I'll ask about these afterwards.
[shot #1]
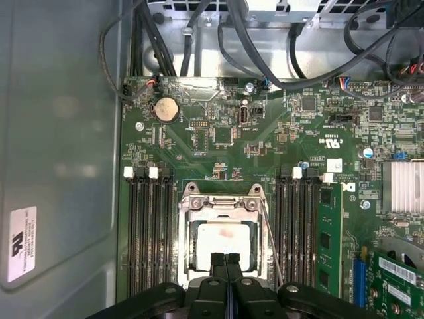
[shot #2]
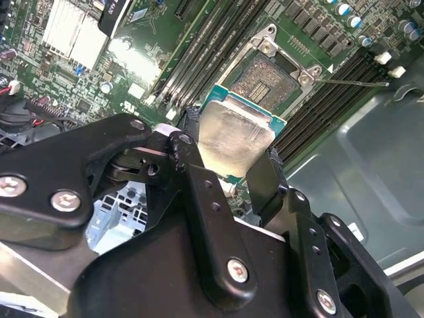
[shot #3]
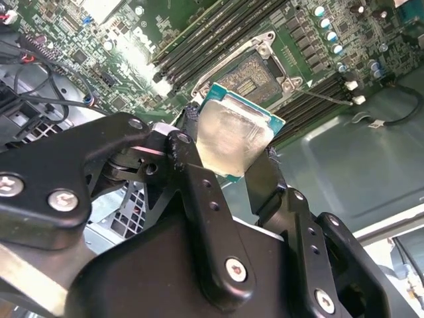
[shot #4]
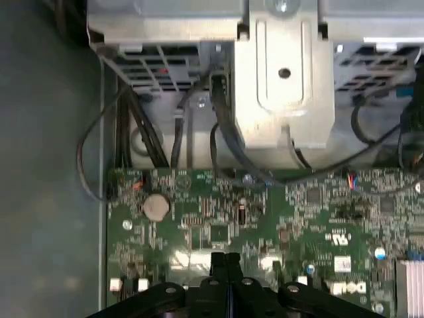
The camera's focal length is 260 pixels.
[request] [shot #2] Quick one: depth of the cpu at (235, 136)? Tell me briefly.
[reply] Looks like 14.4 centimetres.
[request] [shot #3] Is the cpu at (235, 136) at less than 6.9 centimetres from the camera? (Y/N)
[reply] N
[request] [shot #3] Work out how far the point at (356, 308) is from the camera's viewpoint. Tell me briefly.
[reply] Close to 8.7 centimetres.
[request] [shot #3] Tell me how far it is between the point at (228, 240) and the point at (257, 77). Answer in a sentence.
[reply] That's roughly 23.1 centimetres.
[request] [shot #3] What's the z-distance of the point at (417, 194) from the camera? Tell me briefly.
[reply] Close to 18.9 centimetres.
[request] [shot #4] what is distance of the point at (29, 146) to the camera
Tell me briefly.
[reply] Close to 12.2 centimetres.
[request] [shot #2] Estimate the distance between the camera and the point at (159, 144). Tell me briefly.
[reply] Approximately 11.1 centimetres.
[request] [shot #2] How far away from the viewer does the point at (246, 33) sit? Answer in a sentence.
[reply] The point at (246, 33) sits about 22.0 centimetres away.
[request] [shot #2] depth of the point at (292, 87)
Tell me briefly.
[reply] Around 24.3 centimetres.
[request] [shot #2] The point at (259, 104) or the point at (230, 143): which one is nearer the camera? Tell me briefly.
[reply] the point at (230, 143)
